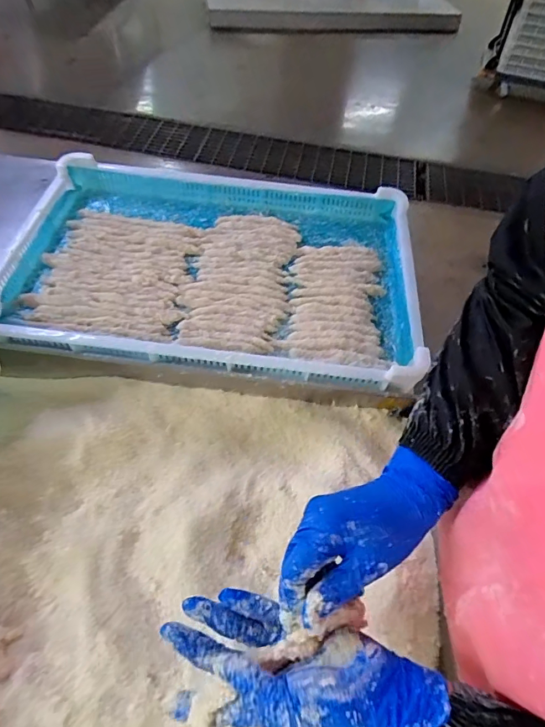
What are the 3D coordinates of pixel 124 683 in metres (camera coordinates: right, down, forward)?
(-0.132, 0.286, 0.382)

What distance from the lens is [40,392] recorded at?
1.921 feet

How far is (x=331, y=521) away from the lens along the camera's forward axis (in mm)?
313

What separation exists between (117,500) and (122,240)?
40.4 cm

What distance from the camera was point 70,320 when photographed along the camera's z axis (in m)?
0.585

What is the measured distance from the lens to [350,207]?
2.513ft

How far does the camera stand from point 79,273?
2.096ft

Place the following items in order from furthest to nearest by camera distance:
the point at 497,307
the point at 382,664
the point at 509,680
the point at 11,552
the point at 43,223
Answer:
the point at 43,223 > the point at 11,552 > the point at 497,307 > the point at 382,664 > the point at 509,680

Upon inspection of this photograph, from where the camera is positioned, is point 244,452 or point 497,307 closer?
point 497,307

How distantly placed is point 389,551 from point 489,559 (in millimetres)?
67

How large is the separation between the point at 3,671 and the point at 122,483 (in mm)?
202

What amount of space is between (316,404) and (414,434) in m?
0.218

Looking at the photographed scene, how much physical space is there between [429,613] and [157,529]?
0.297 meters

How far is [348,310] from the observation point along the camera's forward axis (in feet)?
2.052

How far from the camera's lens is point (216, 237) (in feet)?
2.328

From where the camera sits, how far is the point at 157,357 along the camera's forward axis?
1.756ft

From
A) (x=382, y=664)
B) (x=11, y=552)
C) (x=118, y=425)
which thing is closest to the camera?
(x=382, y=664)

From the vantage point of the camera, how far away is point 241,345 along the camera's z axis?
1.883 ft

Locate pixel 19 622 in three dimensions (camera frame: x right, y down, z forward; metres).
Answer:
(-0.253, 0.259, 0.429)

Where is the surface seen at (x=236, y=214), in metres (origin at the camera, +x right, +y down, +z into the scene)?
(-0.063, -0.259, 0.758)

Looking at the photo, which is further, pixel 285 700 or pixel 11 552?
pixel 11 552

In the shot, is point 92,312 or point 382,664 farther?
point 92,312

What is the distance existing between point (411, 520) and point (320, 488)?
185 mm
